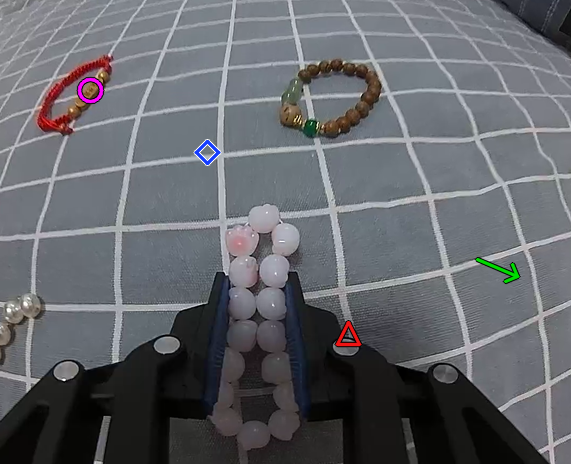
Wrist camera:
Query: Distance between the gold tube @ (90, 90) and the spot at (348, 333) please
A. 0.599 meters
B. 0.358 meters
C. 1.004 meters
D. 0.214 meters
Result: D
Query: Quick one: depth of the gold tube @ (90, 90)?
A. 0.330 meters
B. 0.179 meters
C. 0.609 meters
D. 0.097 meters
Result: B
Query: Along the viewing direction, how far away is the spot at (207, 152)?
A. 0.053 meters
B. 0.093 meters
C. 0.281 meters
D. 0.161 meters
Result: D
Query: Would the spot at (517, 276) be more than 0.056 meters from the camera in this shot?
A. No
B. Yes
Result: B
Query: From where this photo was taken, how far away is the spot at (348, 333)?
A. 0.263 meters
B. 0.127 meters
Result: B
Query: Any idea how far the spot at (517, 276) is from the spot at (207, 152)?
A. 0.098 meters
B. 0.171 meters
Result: B
